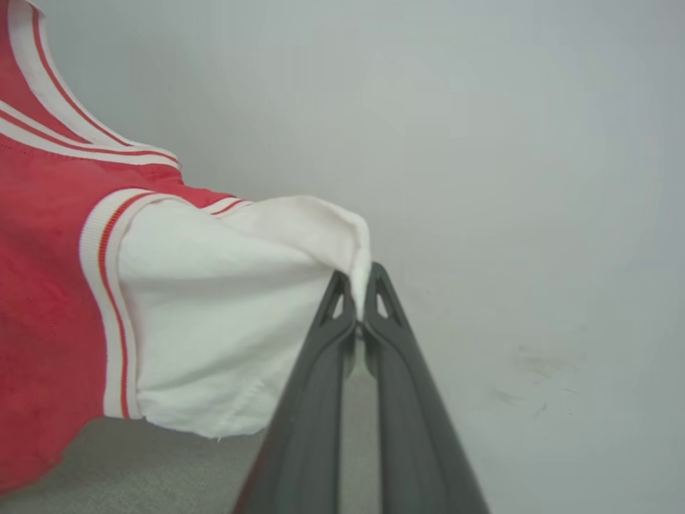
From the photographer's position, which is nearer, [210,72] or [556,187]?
[556,187]

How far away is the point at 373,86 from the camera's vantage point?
1.224 ft

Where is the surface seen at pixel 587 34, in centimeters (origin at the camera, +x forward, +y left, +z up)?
(27.9, -21.1, 19.2)

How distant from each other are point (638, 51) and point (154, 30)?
533mm

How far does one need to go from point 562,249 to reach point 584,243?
0.073ft

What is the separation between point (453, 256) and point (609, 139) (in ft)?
0.660

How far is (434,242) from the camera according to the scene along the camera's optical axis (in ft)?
1.438

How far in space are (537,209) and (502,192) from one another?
4.2 centimetres

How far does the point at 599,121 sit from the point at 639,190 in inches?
3.26

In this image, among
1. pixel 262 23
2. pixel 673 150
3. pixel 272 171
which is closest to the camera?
pixel 673 150

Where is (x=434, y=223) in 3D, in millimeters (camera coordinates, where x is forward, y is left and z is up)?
(427, -116, 41)

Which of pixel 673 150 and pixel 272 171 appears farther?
pixel 272 171

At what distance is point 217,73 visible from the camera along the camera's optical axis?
437 millimetres

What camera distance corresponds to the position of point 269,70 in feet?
1.342

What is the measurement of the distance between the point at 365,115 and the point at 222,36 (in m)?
0.197

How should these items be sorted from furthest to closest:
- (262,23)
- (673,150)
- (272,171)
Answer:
(272,171) → (262,23) → (673,150)

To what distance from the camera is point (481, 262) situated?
42.5cm

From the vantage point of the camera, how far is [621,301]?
1.251ft

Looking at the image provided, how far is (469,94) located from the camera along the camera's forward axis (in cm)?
34.0

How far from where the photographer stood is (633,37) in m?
0.267

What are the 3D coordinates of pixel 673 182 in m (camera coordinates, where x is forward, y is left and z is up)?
(0.306, -0.317, 0.071)

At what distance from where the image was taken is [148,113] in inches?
20.25

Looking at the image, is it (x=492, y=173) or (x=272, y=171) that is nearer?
(x=492, y=173)
